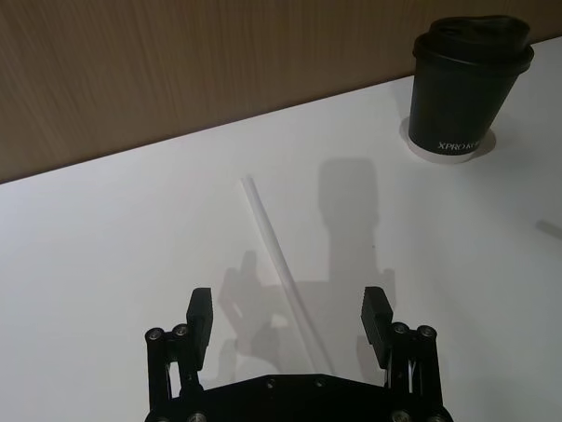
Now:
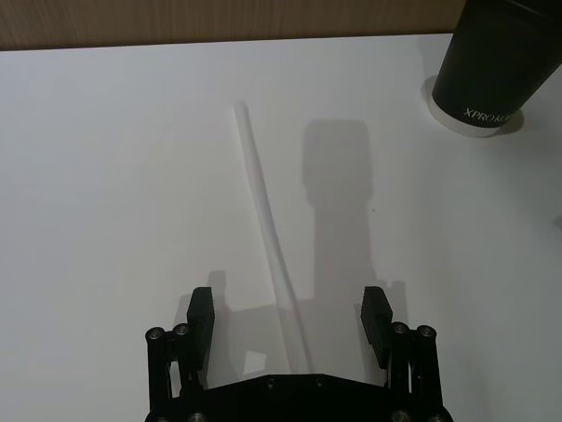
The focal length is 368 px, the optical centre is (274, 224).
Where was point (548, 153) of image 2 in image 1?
[522, 165]
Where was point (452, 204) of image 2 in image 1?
[442, 228]
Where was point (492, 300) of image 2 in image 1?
[491, 306]
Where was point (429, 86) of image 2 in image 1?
[405, 127]
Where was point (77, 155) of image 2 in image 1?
[121, 244]
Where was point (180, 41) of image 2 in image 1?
[187, 131]
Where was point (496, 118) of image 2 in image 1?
[467, 146]
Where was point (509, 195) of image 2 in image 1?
[492, 210]
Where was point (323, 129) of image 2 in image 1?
[319, 184]
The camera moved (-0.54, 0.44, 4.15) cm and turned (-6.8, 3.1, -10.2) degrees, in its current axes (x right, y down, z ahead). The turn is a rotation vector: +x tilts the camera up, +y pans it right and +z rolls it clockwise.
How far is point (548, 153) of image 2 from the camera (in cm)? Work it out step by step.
Match in image 1: (522, 165)
Lens distortion: small
With the camera's turn undone = (522, 165) rotated by (6.8, -3.1, 10.2) degrees = (509, 165)
Parallax in x = 509 - 548 = -39 px
Pixels from centre = 509 - 274 = 235 px
Depth = (focal length × move right - pixels from centre × move ahead) / parallax = (368 × (-0.54) - 235 × 4.15) / (-39) = (-198.72 - 975.25) / (-39) = -1173.97 / (-39) = 30.1 cm
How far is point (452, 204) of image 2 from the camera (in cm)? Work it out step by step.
Match in image 1: (442, 228)
Lens distortion: small
With the camera's turn undone = (442, 228) rotated by (6.8, -3.1, 10.2) degrees = (419, 212)
Parallax in x = 419 - 452 = -33 px
Pixels from centre = 419 - 274 = 145 px
Depth = (focal length × move right - pixels from centre × move ahead) / parallax = (368 × (-0.54) - 145 × 4.15) / (-33) = (-198.72 - 601.75) / (-33) = -800.47 / (-33) = 24.3 cm
